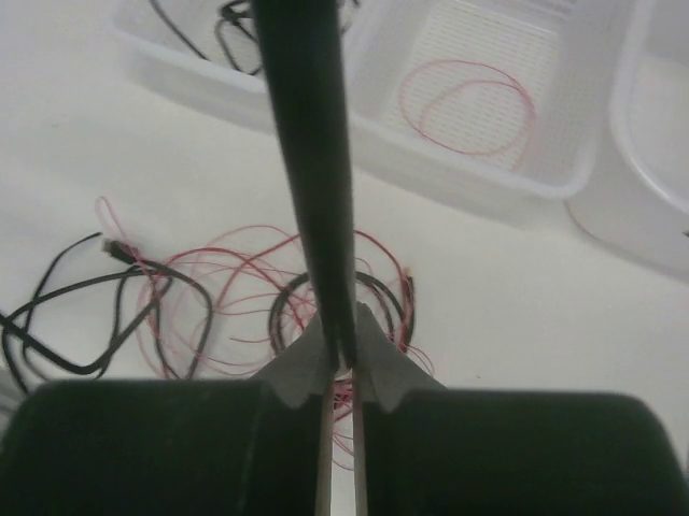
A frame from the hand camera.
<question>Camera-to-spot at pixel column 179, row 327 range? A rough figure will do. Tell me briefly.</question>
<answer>Approximately 45 cm.</answer>
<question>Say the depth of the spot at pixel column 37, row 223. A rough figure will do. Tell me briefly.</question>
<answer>49 cm from the camera.</answer>
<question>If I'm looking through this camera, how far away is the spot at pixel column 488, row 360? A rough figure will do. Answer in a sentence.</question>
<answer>That's 45 cm.</answer>
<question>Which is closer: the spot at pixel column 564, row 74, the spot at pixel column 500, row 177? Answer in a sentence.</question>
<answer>The spot at pixel column 500, row 177 is nearer.</answer>
